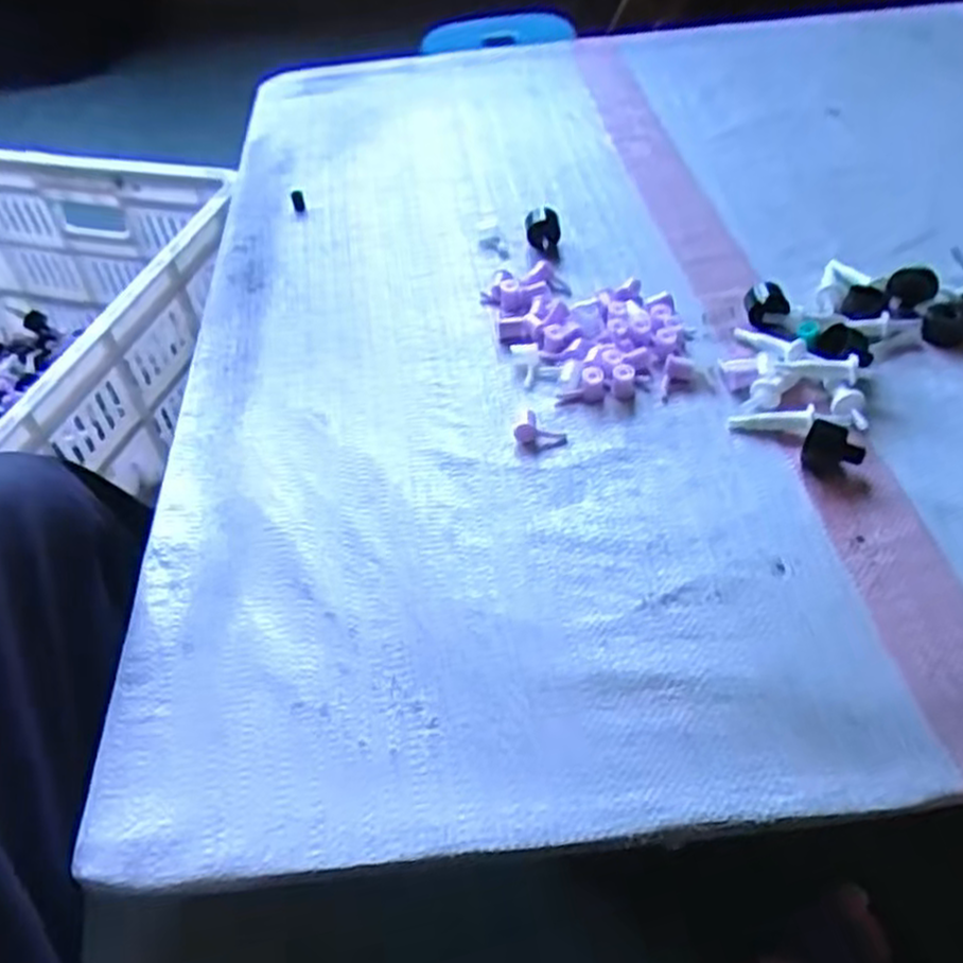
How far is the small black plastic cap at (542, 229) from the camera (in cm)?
72.7
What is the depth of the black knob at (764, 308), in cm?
63.6
